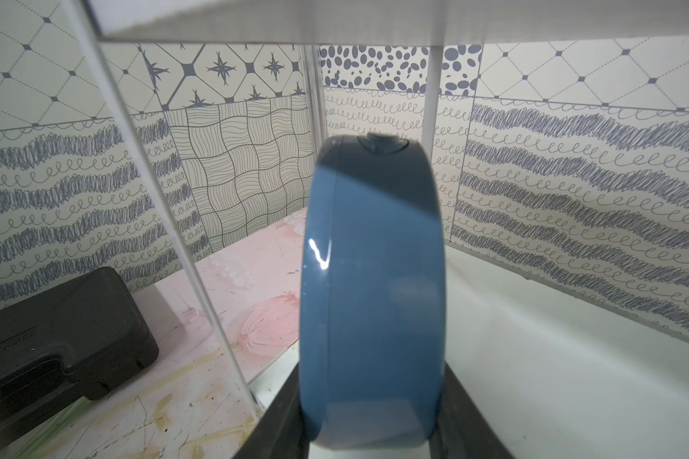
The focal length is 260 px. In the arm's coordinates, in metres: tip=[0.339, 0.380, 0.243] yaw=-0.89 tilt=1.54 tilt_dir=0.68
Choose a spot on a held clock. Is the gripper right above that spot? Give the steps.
Held clock: pixel (376, 277)
Going straight down, the gripper lands at: (367, 371)
Error right in the image ≈ 0.002 m
Error up in the image ≈ -0.008 m (measured in the arm's xy plane; from this camera angle, the point appears above the landing spot)
Image right, in the arm's axes = (cos(yaw), sin(yaw)) = (cos(-0.89), sin(-0.89)) = (0.629, -0.777)
Image up, in the arm's axes = (-sin(yaw), cos(yaw)) = (0.777, 0.629)
Move = error right × image right + error up × image up = 0.002 × (0.629, -0.777) + (-0.008) × (0.777, 0.629) = (-0.005, -0.007) m
Goal = tip + move = (0.339, 0.380) + (-0.005, -0.007) = (0.334, 0.373) m
Distance to move = √((-0.005)² + (-0.007)²) = 0.009 m
Lined up (within 0.02 m)? 0.009 < 0.02, so yes
